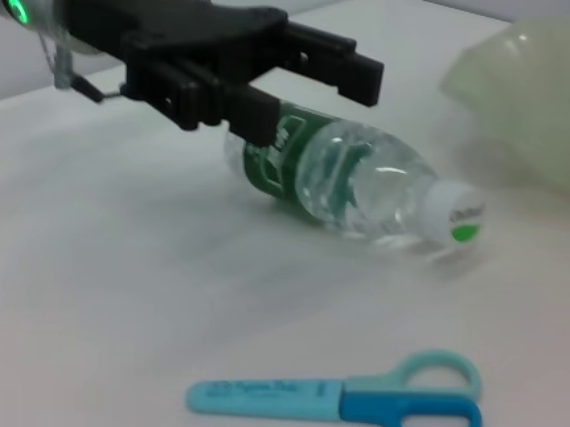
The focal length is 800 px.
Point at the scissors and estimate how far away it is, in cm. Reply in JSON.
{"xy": [386, 398], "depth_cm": 32.2}
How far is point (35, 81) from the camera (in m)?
0.853
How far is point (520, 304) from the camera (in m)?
0.374
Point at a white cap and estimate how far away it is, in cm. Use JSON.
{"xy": [451, 213], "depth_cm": 38.7}
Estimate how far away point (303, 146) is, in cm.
45.6
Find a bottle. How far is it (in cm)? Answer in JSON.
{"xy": [357, 179], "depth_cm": 42.6}
